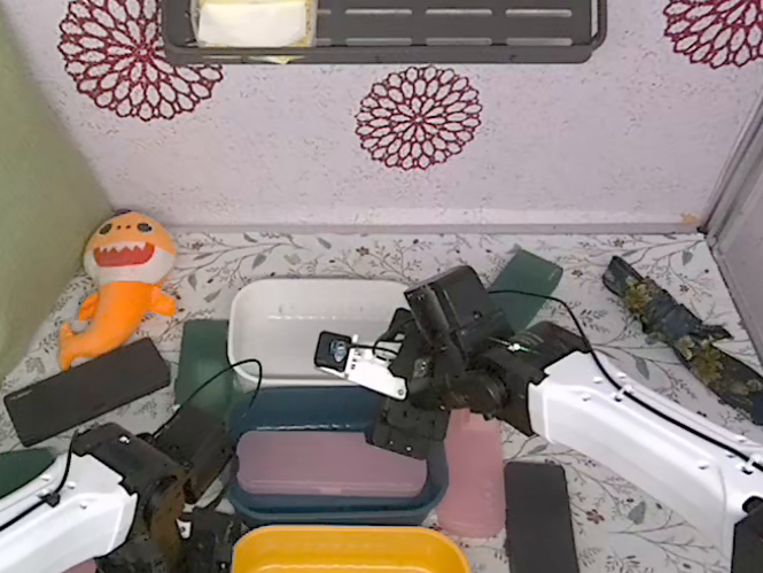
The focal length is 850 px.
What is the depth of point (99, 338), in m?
1.081
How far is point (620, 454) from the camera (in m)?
0.574
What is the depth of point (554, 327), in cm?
66.6
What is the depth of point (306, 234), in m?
1.242
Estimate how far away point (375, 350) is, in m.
0.782
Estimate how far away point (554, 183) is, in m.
1.237
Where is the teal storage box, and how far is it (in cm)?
(289, 441), 102.4 cm
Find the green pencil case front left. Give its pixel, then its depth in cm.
(7, 472), 98.2 cm
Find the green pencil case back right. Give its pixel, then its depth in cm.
(522, 286), 117.8 cm
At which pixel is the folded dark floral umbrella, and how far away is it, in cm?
(651, 302), 110.5 cm
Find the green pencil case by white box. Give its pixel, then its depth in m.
(204, 372), 1.064 m
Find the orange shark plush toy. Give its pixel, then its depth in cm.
(126, 254), 110.0 cm
